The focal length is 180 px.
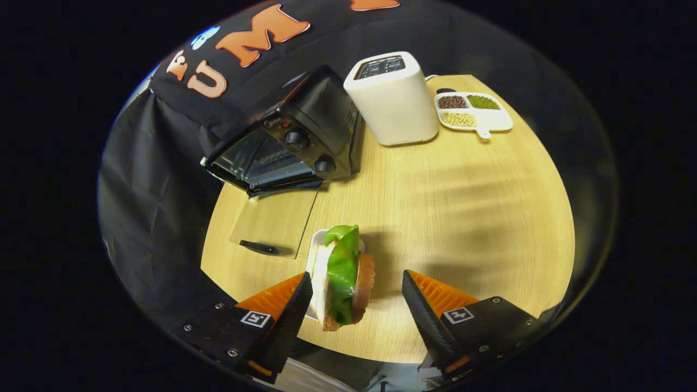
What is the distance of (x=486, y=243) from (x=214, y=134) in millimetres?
1478

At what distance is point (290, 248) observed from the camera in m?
0.325

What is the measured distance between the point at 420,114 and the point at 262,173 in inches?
15.68

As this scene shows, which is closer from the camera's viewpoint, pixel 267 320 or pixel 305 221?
pixel 267 320

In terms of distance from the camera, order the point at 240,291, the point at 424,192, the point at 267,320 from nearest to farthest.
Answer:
the point at 267,320 → the point at 424,192 → the point at 240,291

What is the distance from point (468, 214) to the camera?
8.48 inches

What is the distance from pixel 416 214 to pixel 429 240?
4.8cm

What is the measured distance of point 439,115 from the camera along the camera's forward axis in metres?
0.284

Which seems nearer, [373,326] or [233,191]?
[373,326]

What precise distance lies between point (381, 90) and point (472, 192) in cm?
21.1

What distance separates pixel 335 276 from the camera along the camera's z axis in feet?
0.439

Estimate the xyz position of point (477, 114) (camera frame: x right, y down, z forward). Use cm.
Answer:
(23.9, -19.5, 23.7)

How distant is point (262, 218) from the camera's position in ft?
1.337

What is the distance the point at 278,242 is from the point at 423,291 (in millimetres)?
319

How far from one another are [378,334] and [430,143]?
1.220 ft

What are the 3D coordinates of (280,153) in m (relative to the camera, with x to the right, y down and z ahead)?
(-0.192, -0.152, 0.429)

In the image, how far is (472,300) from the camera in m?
0.077

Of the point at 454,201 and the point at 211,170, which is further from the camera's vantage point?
the point at 211,170

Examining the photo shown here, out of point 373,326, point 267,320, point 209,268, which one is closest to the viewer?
point 267,320

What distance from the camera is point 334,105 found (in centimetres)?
26.8

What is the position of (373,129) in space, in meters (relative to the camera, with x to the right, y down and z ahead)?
(0.036, -0.147, 0.286)

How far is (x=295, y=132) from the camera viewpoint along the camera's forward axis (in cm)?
21.0

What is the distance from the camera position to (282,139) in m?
0.221
